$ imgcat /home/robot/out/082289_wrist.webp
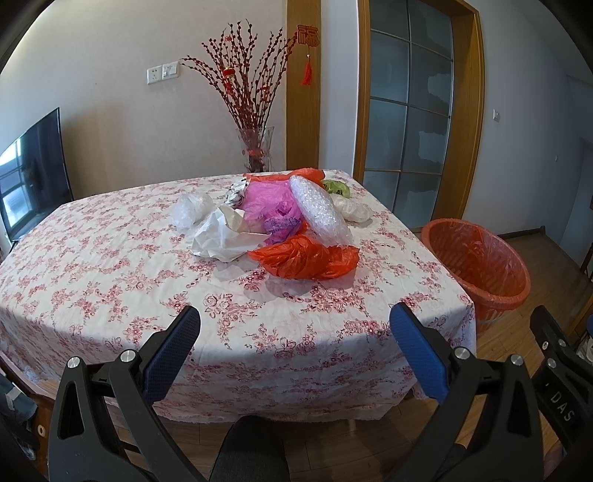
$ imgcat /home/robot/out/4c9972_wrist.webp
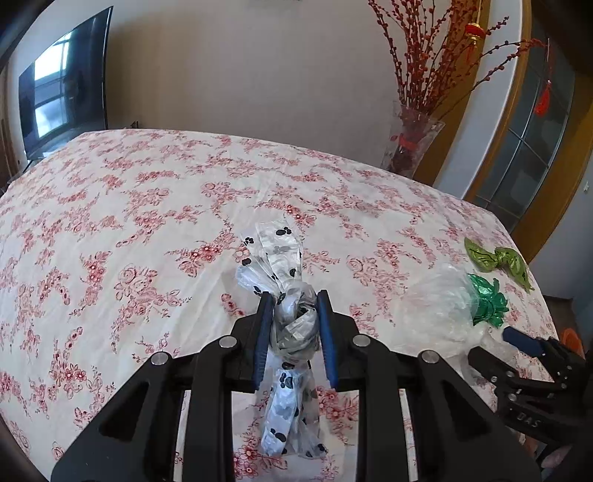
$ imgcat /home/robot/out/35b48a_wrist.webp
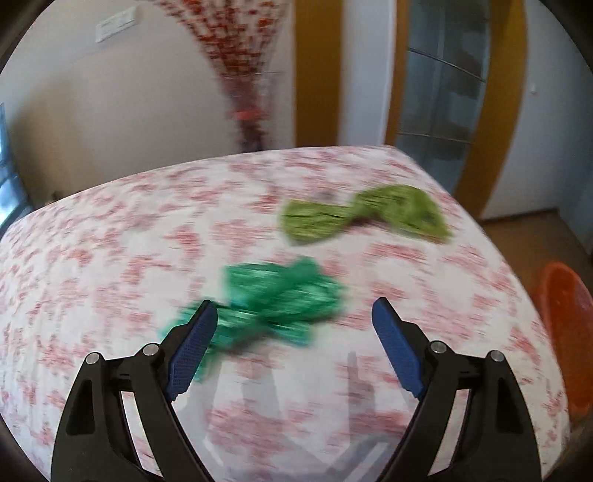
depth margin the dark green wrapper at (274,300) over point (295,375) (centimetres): 2.2
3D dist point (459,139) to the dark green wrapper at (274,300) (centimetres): 169.7
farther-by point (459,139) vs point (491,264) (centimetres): 97.2
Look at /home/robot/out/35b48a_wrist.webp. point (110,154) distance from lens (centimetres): 63.2
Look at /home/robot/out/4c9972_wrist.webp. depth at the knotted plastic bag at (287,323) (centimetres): 10.1
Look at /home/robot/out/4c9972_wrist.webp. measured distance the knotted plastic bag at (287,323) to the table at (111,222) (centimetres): 22.2
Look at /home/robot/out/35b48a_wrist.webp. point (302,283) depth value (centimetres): 16.4
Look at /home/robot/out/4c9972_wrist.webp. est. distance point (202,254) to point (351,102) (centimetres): 75.4
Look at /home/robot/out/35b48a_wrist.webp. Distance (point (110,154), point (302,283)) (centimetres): 95.0
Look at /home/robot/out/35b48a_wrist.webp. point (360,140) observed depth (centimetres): 81.6
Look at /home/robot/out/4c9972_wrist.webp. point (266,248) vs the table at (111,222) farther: table at (111,222)
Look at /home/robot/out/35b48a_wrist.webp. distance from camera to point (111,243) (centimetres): 21.5
